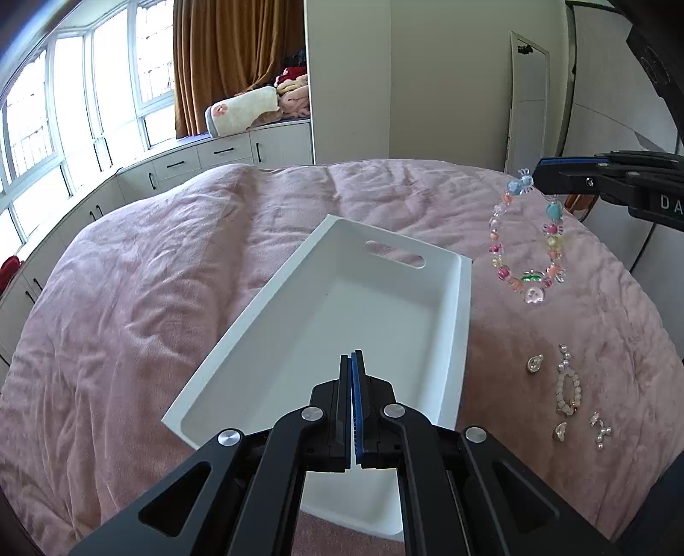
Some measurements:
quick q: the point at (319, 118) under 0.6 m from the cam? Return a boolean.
False
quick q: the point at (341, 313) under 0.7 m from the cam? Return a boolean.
True
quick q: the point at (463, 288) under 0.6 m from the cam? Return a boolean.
True
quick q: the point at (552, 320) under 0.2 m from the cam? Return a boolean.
False
